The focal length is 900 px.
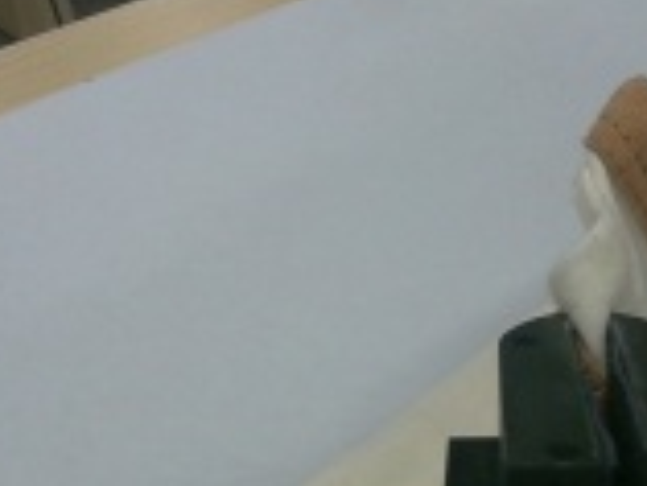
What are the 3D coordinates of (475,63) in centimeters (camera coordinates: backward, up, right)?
(-42.4, 8.4, 7.2)

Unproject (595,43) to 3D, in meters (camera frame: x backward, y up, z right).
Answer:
(-0.431, 0.098, 0.133)

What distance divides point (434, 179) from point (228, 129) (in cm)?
9.3

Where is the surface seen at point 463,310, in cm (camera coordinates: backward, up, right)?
(-29.8, -2.3, 4.7)

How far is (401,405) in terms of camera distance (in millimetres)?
269

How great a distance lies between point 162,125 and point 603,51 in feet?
0.672

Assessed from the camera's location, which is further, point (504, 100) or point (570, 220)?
point (504, 100)

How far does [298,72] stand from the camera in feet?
1.406

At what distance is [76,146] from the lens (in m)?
0.396

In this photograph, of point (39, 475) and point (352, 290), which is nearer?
point (39, 475)

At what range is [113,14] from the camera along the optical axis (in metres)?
0.538

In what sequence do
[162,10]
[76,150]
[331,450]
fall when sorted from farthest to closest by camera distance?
[162,10], [76,150], [331,450]

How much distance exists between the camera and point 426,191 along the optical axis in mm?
351

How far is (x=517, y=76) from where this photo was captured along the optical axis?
1.352 feet

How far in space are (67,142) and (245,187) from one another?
83 mm

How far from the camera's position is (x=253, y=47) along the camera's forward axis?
45.0 centimetres

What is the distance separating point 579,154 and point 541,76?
64 millimetres

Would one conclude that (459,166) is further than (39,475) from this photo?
Yes

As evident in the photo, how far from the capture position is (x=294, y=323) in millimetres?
302

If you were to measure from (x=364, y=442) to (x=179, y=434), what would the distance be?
54 millimetres

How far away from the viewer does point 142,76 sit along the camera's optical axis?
0.437m

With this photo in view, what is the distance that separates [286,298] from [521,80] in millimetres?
170

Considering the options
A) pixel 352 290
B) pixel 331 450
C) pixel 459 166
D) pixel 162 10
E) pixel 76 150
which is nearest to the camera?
pixel 331 450
